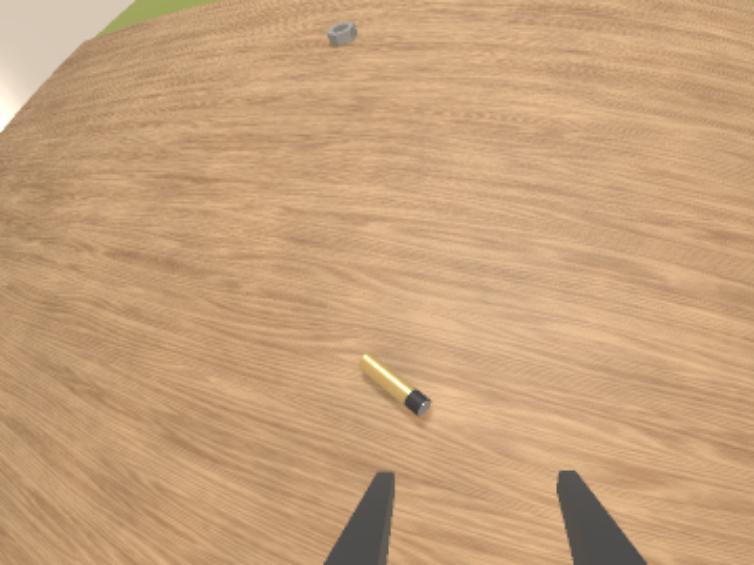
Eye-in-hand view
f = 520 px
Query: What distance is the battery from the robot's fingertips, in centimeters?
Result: The gap is 11.5 cm.
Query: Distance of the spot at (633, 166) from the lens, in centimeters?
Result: The spot at (633, 166) sits about 30.9 cm away.
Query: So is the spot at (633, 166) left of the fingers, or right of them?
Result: Right, no doubt.
